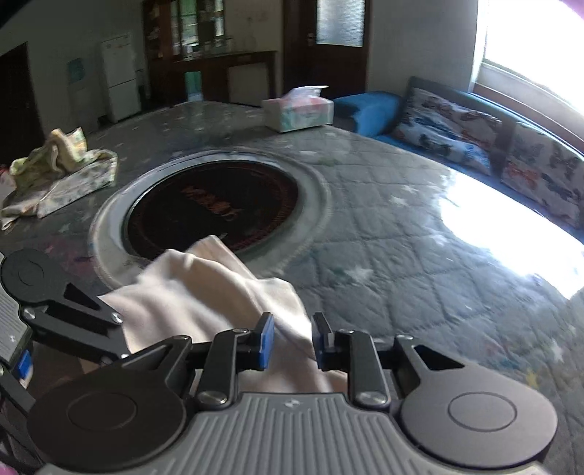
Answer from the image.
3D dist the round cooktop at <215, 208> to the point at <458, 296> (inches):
11.1
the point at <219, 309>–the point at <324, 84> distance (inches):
97.6
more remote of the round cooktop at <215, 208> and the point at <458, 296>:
round cooktop at <215, 208>
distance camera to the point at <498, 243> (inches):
10.6
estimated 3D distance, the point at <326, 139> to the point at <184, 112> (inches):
18.4
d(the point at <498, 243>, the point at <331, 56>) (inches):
93.2
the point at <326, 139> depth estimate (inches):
18.4
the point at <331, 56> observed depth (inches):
74.7
